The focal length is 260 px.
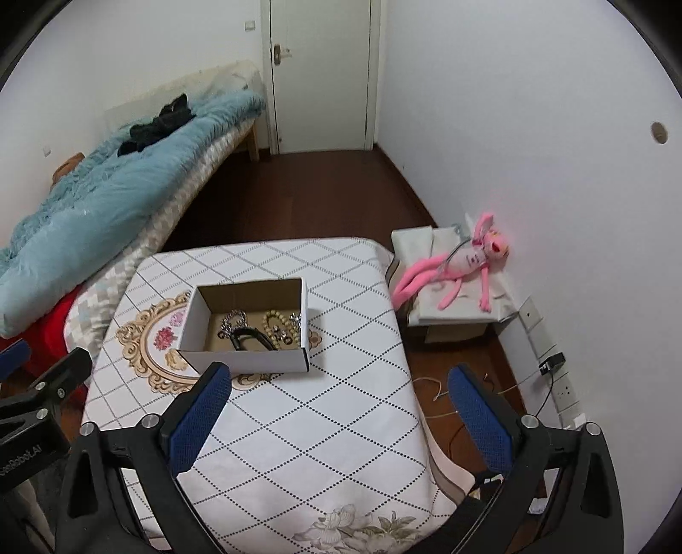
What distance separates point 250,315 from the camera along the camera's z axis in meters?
0.417

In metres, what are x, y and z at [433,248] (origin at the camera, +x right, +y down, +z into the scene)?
(0.344, -0.151, 0.909)

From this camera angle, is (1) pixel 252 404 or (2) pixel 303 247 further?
(2) pixel 303 247

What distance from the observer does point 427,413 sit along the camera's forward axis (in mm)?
703

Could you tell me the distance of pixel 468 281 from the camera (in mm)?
812

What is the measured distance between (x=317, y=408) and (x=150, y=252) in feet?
1.998

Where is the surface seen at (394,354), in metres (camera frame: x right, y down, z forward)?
(0.081, 0.095, 0.374)

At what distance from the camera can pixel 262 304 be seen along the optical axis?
41.1 cm

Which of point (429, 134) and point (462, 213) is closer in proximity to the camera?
point (462, 213)

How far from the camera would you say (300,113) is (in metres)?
1.830

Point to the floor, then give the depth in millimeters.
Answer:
(442, 430), 663 millimeters

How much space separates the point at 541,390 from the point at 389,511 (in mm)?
620

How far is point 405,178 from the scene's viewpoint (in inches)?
61.89

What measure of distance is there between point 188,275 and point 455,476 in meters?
0.603

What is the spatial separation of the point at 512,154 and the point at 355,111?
1.729 m

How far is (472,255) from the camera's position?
2.487 feet

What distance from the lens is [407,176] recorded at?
1.537m

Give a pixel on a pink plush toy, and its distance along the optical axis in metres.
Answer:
[460, 264], 0.785 metres

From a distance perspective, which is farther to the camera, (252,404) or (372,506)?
(252,404)
